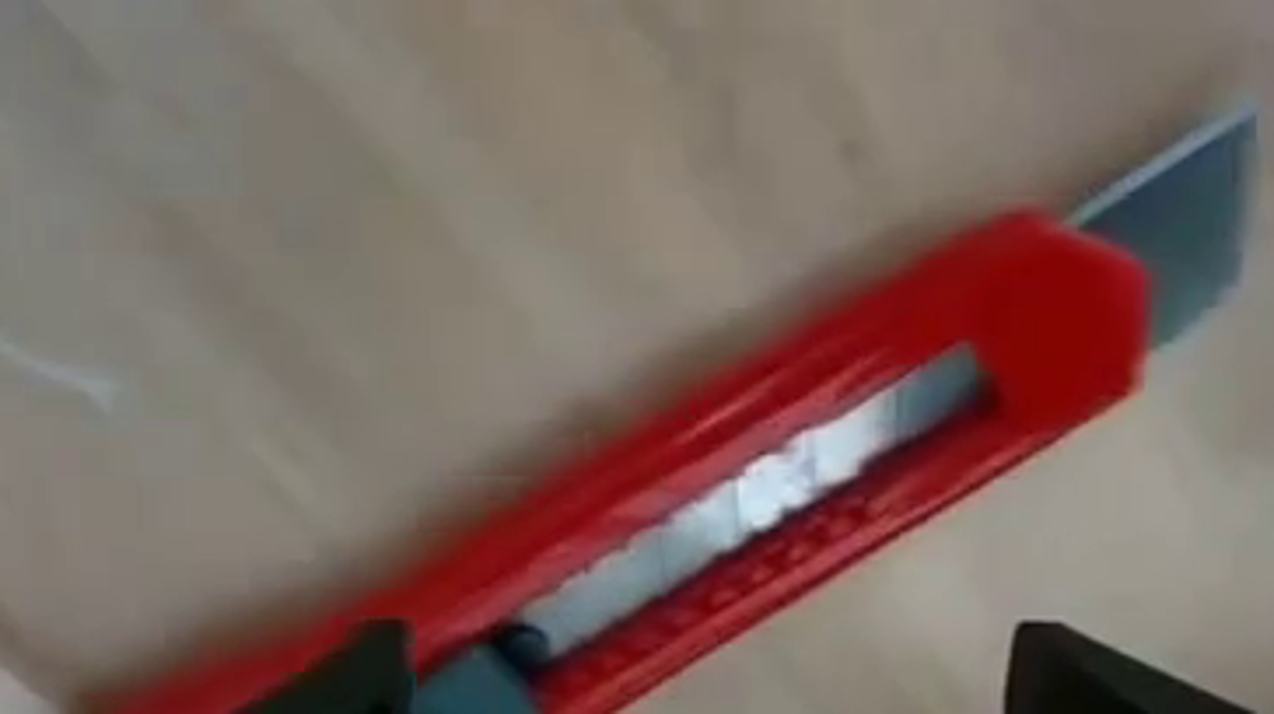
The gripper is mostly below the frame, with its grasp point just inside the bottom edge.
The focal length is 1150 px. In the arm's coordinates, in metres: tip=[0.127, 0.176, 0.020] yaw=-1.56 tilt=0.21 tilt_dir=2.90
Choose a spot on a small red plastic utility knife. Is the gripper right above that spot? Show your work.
Small red plastic utility knife: pixel (642, 561)
Going straight down, the gripper lands at: (736, 506)
Gap right in the picture ≈ -0.011 m
Gap up in the picture ≈ -0.008 m
Picture right, in the arm's axes = (cos(yaw), sin(yaw)) = (cos(-1.56), sin(-1.56)) = (0.011, -1.000)
Picture up, in the arm's axes = (-sin(yaw), cos(yaw)) = (1.000, 0.011)
Move = gap right × picture right + gap up × picture up = -0.011 × (0.011, -1.000) + (-0.008) × (1.000, 0.011) = (-0.008, 0.011) m
Goal = tip + move = (0.127, 0.176) + (-0.008, 0.011) = (0.119, 0.187) m
Distance to move = √((-0.008)² + 0.011²) = 0.014 m
Lined up (within 0.02 m)? 0.014 < 0.02, so yes
